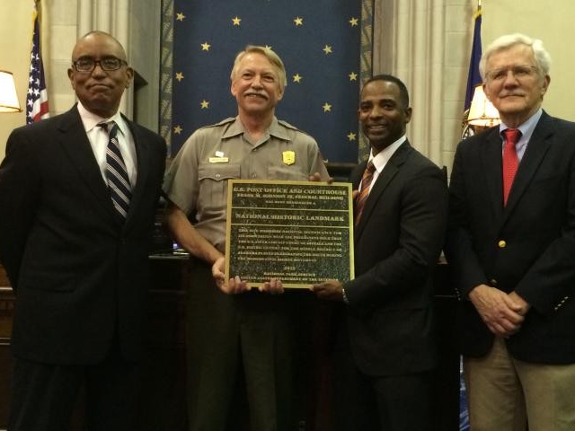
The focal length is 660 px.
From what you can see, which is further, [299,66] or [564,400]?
[299,66]

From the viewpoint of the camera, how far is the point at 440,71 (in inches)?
267

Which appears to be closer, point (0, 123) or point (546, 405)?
point (546, 405)

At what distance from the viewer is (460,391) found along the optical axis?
10.2 feet

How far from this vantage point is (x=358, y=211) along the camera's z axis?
8.23 feet

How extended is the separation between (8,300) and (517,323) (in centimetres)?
222

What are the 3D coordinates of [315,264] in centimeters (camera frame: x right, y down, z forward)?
(10, 18, 241)

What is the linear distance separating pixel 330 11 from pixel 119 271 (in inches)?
238

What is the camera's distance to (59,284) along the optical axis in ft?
7.44

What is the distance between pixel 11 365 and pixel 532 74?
2.53 metres

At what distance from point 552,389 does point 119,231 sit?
5.26 ft

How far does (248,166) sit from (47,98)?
4637mm

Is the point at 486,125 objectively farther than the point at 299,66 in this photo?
No

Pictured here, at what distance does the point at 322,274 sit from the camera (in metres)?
2.39

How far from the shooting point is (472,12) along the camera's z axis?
6.94m

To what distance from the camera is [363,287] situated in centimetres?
231

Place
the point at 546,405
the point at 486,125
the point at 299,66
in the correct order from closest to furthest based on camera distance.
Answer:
the point at 546,405 < the point at 486,125 < the point at 299,66

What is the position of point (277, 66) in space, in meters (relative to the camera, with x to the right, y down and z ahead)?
(-0.04, -0.61, 2.69)

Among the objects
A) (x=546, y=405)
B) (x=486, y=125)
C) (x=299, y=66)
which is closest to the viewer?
(x=546, y=405)

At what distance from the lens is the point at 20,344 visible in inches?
89.8

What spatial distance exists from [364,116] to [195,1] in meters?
5.71

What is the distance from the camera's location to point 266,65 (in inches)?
104

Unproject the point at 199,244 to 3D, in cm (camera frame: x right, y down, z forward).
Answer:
(-34, 11, 251)
